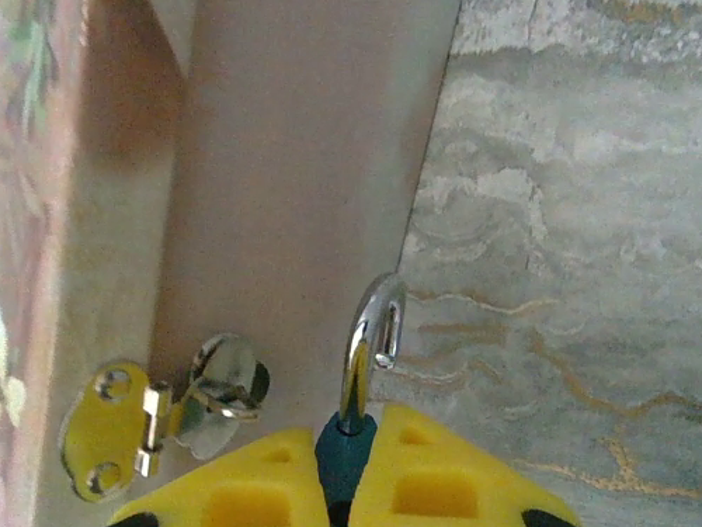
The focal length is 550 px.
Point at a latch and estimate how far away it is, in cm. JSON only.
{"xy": [124, 416], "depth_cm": 8.1}
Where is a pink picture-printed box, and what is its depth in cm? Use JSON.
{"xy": [30, 79], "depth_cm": 7.4}
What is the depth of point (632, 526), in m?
0.104
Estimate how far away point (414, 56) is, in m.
0.117
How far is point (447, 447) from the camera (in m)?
0.077
